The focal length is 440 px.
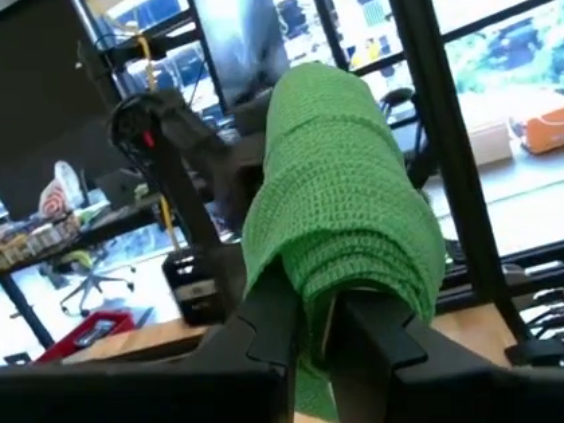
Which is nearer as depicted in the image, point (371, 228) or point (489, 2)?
point (371, 228)

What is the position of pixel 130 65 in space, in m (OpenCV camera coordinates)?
(-0.382, -0.370, 1.073)

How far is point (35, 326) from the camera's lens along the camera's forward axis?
2.860 meters

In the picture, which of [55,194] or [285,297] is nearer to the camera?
[285,297]

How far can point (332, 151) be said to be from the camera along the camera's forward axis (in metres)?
0.111

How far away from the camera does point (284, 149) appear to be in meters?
0.119

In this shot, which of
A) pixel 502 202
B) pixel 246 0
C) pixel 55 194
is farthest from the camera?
pixel 55 194

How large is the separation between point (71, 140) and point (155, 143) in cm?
312.8

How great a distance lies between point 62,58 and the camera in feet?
9.975

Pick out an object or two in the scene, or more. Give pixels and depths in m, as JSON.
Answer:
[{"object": "bright green rolled fabric bandage", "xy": [344, 219], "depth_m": 0.093}]

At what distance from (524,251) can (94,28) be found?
3.165 meters

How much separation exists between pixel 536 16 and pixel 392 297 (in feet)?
10.655

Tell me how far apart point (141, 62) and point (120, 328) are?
6.006 ft

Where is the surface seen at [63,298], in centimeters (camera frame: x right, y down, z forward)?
(-182.7, 73.0, 353.0)

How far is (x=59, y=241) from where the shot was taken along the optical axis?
7.204ft

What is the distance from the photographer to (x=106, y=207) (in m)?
2.390

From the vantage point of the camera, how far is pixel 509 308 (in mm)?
558

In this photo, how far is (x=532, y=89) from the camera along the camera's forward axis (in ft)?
9.347
